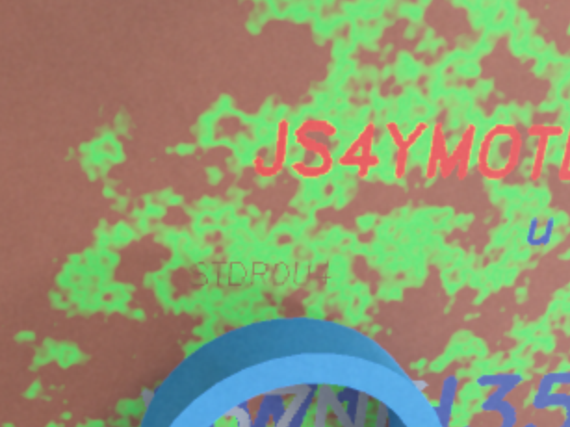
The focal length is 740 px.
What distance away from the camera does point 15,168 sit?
192mm

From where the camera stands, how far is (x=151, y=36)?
19.2cm

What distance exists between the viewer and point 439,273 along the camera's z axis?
0.768 feet

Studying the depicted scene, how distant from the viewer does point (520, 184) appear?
0.23 m
